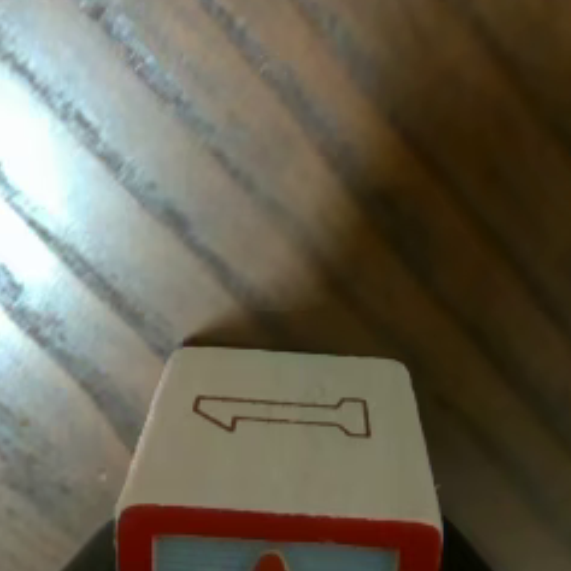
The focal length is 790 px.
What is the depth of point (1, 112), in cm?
8.8
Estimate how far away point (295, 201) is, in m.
0.09
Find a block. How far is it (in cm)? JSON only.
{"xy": [278, 519], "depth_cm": 7.0}
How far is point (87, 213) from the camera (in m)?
0.09
